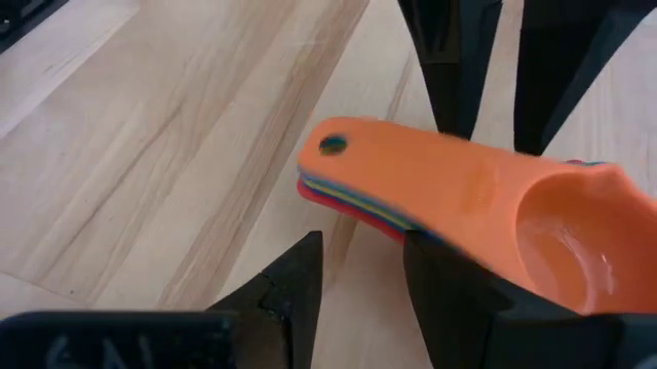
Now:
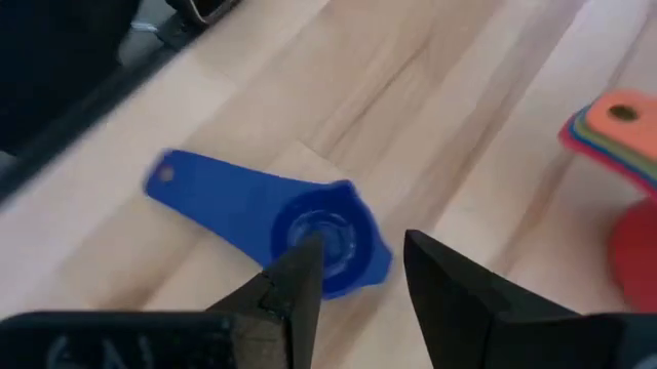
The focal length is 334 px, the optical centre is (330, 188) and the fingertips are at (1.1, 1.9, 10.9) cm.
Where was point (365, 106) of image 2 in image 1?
[96, 206]
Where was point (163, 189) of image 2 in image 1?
out of view
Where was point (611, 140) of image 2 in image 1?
[323, 180]
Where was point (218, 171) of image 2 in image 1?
out of view
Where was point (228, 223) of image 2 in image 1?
out of view
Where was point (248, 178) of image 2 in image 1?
out of view
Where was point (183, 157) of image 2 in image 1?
out of view
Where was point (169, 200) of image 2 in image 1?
out of view
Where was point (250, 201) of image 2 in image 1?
out of view
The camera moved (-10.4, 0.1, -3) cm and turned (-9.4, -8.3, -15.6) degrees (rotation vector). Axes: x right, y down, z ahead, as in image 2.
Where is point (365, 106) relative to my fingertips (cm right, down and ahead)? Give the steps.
Match in image 1: (96, 206)
Lens distortion: small
Without the rotation = (96, 206) rotated by (9.4, 8.3, 15.6) degrees = (169, 99)
Shift in x = 169 - 365 = -196 px
Pixels from centre = 169 - 330 = -161 px
Depth = (focal length * move right - pixels from centre * move ahead) / shift = (334 * (-10.4) - (-161) * (-3)) / (-196) = (-3473.6 - 483) / (-196) = -3956.6 / (-196) = 20.2 cm
Right of the camera = (x - centre x) * depth / focal length = (365 - 330) * 20.2 / 334 = 2.1 cm
Down from the camera = (y - centre y) * depth / focal length = (106 - 188) * 20.2 / 334 = -5.0 cm
From the fingertips = (right, down, depth) - fingertips = (2.1, -5.0, 20.2) - (1.1, 1.9, 10.9) = (1.0, -6.9, 9.3) cm
Is that point where the fingertips would close? no
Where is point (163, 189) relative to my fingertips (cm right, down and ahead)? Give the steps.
Match in image 1: out of view, so can't triangulate
Estimated depth ~ 16.8 cm
Right of the camera = (x - centre x) * depth / focal length = (163 - 330) * 16.8 / 334 = -8.4 cm
Down from the camera = (y - centre y) * depth / focal length = (189 - 188) * 16.8 / 334 = 0.1 cm
From the fingertips = (right, down, depth) - fingertips = (-8.4, 0.1, 16.8) - (1.1, 1.9, 10.9) = (-9.5, -1.8, 5.9) cm
Is that point where the fingertips would close? no
